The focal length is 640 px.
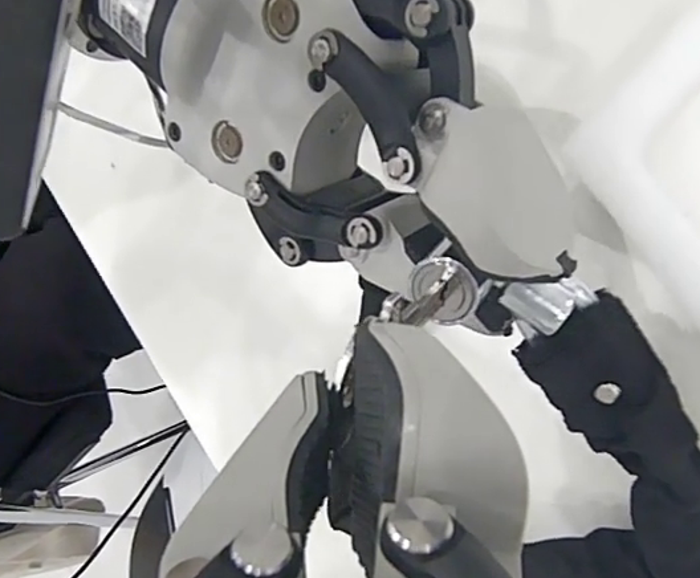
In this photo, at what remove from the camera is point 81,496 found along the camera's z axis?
42.60 inches

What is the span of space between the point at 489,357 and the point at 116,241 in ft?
0.946

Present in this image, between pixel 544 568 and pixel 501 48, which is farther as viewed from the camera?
pixel 501 48

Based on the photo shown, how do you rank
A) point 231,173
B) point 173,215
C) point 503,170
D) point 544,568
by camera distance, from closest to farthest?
point 503,170, point 231,173, point 544,568, point 173,215

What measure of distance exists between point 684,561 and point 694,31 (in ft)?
0.551

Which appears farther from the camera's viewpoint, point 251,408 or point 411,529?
point 251,408

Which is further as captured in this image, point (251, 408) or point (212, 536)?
point (251, 408)

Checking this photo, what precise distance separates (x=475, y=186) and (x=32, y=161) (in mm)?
97

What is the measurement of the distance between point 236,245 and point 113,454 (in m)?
0.666

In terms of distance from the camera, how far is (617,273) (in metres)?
0.244

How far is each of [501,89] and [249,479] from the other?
8.71 inches

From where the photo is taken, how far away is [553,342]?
17.8cm

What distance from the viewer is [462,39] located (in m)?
0.168

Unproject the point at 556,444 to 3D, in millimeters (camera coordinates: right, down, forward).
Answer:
(85, 66, 259)

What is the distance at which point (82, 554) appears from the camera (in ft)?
3.248

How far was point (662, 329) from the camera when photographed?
0.234 meters

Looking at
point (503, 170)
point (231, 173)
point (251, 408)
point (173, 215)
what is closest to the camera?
point (503, 170)

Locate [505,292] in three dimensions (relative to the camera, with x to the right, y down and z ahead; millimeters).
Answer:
(41, 1, 174)

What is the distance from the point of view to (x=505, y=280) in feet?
0.539

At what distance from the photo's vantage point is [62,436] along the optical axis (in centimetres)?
73.6

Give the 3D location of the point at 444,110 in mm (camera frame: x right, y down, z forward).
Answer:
(22, -44, 163)

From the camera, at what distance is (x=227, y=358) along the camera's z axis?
382mm

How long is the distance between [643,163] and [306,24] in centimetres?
11.2
